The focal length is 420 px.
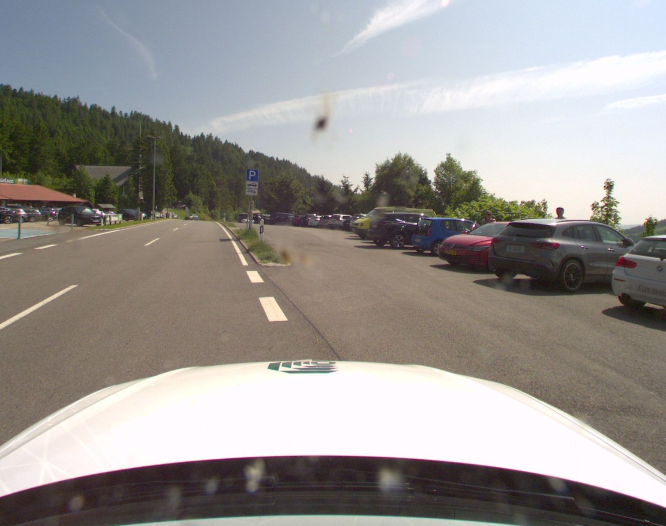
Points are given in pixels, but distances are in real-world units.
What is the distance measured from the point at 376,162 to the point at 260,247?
3516cm

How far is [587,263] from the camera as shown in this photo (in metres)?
9.74

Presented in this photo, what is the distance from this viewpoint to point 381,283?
903 cm

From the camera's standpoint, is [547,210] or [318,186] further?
[318,186]

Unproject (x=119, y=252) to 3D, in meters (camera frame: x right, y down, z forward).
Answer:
(-7.15, -0.34, 13.36)

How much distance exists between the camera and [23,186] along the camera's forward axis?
70.9 metres

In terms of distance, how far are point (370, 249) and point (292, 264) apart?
640cm

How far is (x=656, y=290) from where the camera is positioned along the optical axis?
23.9 ft

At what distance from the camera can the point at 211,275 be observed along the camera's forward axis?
9.04 m

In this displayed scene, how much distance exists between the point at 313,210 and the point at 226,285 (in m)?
56.0

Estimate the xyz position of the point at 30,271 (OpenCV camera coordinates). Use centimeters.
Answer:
(-707, 22, 921)

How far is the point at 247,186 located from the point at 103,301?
13.4 metres

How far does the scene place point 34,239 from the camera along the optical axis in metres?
17.1

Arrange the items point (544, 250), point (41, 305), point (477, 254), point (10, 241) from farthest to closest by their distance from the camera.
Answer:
point (10, 241) → point (477, 254) → point (544, 250) → point (41, 305)

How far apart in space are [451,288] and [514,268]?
1.82 m

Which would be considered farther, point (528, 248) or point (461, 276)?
point (461, 276)

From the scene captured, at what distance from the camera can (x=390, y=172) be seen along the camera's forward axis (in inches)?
1812

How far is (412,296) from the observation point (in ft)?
25.8

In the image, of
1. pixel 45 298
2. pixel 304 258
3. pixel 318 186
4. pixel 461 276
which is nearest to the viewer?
pixel 45 298

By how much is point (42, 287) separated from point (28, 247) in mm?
8557

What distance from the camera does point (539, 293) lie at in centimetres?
911

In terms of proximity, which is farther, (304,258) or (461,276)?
(304,258)

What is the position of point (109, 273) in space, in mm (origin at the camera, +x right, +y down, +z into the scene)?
(-5114, 237, 9188)
